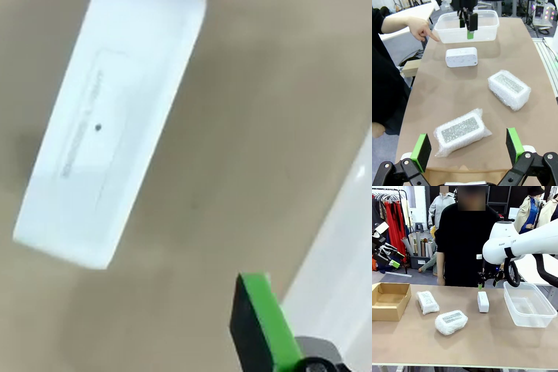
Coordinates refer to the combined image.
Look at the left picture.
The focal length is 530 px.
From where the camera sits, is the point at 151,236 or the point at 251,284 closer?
the point at 251,284

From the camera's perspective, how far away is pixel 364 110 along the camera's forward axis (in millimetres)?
320

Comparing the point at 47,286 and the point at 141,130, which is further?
the point at 47,286

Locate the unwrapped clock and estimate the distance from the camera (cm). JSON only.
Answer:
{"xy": [111, 114], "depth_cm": 22.1}

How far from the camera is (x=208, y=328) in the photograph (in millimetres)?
347

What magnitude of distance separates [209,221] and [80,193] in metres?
0.113

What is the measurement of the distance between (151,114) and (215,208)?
0.111 metres

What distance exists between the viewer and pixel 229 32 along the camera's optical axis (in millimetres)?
290

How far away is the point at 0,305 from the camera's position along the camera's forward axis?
317mm

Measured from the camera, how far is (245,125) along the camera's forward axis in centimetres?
30.8

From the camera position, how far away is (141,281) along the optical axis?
1.075 feet

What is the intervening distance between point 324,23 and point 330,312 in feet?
0.529

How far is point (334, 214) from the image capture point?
0.328 m

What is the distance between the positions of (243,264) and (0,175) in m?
0.159

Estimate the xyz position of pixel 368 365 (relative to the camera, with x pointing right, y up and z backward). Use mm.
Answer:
(144, -137, -383)

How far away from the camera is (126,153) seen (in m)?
0.227

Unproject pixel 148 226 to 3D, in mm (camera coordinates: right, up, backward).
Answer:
(-22, -24, -317)

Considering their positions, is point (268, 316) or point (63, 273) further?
point (63, 273)
